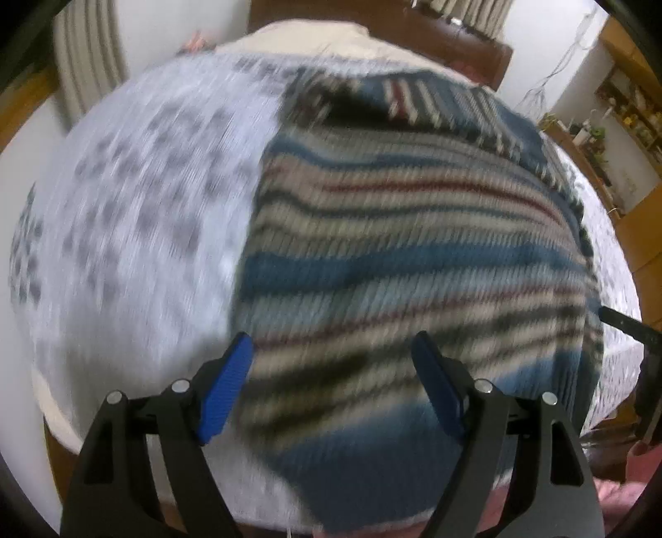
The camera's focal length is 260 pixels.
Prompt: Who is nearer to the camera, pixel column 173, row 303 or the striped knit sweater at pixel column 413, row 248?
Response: Pixel column 173, row 303.

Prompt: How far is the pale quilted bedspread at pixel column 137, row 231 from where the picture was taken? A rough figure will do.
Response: 13 cm.

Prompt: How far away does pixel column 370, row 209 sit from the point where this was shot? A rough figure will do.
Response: 18 cm.

